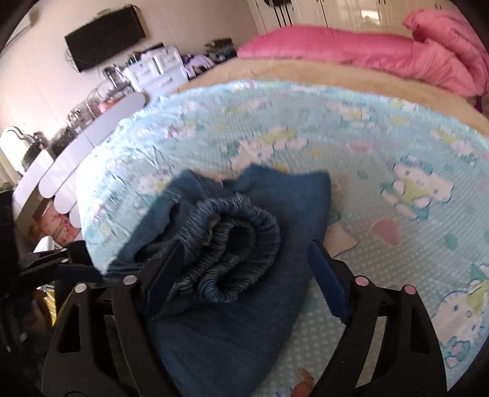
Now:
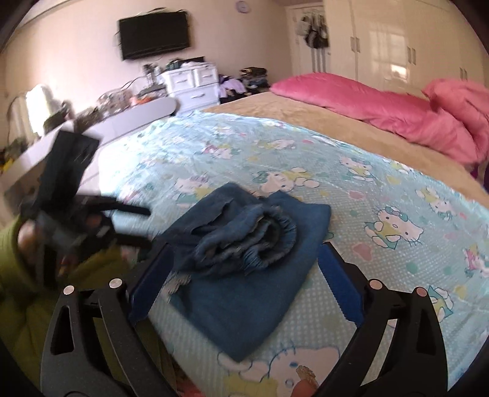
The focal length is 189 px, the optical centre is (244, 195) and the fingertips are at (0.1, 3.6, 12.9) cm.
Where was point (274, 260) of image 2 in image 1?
[248, 283]
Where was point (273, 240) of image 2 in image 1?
[247, 246]
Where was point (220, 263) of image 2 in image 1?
[168, 303]
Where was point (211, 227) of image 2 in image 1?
[158, 244]
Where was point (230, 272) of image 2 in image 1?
[187, 310]
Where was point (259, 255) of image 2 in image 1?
[219, 283]
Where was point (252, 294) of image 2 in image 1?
[227, 333]
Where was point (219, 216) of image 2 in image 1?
[168, 225]
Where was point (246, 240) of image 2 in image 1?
[201, 260]
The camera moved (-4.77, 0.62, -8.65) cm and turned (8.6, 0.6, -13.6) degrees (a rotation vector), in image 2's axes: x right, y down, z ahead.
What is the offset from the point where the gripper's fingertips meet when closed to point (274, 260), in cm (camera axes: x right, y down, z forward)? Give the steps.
Match in image 1: (248, 283)
Lens distortion: small
With the camera's turn undone = (248, 283) rotated by (-8.6, -0.6, 13.6) degrees = (220, 318)
Parallax in y = 318 - 260 = 58 px
Pixels from centre = 318 - 195 = 123 px
Depth = (focal length × move down - pixels from centre × move ahead) / parallax = (189 × 0.62 - 123 × (-8.65)) / 58 = (117.18 - (-1063.95)) / 58 = 1181.13 / 58 = 20.4 cm
Right of the camera ≈ 3.3 cm
Down from the camera ≈ 7.3 cm
From the fingertips = (right, down, depth) - fingertips = (3.3, 7.3, 20.4) - (0.1, 3.6, 12.9) = (3.2, 3.7, 7.5) cm
Between the fingers? no
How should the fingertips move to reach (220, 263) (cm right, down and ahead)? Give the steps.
Match in image 1: (168, 303)
Lens distortion: too large to triangulate
Estimated depth ≈ 20.8 cm
Right of the camera ≈ -2.9 cm
Down from the camera ≈ 7.9 cm
From the fingertips = (right, down, depth) - fingertips = (-2.9, 7.9, 20.8) - (0.1, 3.6, 12.9) = (-3.0, 4.3, 7.9) cm
Between the fingers? no
